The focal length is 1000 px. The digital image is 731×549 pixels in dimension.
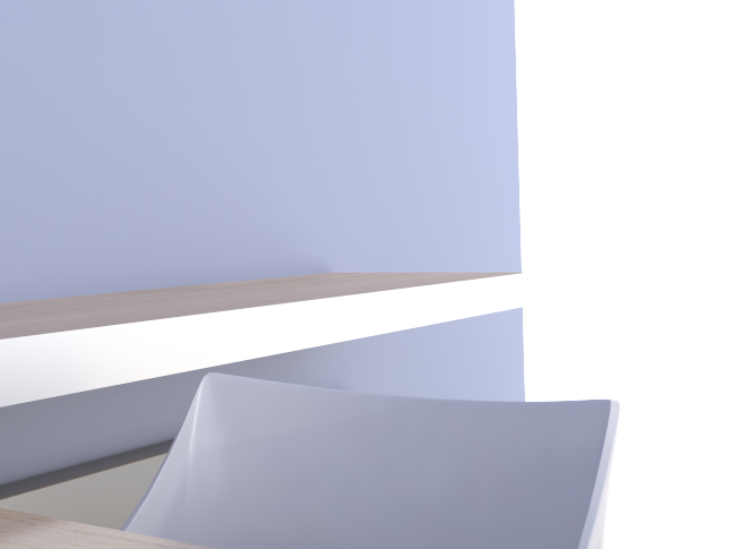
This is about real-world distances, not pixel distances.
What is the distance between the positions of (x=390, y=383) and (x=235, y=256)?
0.58 meters

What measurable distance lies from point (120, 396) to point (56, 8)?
2.00 feet

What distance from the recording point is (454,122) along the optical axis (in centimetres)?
252

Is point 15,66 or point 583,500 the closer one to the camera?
point 583,500

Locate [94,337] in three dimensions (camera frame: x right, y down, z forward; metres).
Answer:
(-0.27, 0.06, 1.03)

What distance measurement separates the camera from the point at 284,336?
1.27 meters

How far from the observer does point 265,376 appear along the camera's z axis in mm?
1936

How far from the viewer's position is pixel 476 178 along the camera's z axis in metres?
2.61

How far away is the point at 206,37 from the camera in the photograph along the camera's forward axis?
1.81 metres

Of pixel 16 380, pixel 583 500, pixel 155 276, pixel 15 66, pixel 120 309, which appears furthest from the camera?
pixel 155 276

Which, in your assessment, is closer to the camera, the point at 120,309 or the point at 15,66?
the point at 120,309

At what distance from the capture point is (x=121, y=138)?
1653 mm

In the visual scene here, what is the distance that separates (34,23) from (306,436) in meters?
0.86

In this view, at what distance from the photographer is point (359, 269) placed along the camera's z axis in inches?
86.0

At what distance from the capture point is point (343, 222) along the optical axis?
7.01ft

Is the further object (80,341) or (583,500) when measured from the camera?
(80,341)

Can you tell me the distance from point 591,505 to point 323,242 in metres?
1.40

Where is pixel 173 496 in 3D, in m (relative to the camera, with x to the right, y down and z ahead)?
(-0.18, 0.21, 0.98)

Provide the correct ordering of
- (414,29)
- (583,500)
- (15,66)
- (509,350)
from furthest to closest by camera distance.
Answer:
(509,350)
(414,29)
(15,66)
(583,500)

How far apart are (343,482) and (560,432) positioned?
246mm

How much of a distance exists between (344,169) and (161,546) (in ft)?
4.91

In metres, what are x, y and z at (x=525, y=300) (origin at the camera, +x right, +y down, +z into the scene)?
(0.29, 0.05, 1.82)

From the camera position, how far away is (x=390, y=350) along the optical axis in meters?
2.28
